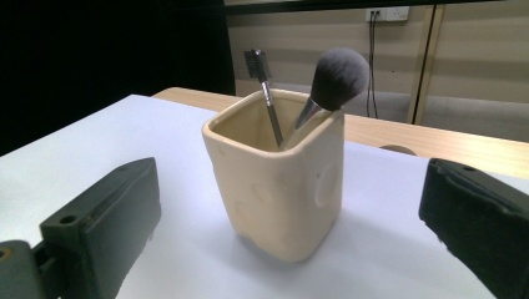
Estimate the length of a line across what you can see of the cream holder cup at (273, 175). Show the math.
Physical size ≈ 9.7 cm
Edge pixels: (214, 174), (341, 178)
Size in the image = sqrt((341 - 214)^2 + (178 - 174)^2) = 127 px
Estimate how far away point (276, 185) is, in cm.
16.3
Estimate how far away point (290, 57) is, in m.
1.539
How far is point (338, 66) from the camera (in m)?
0.166
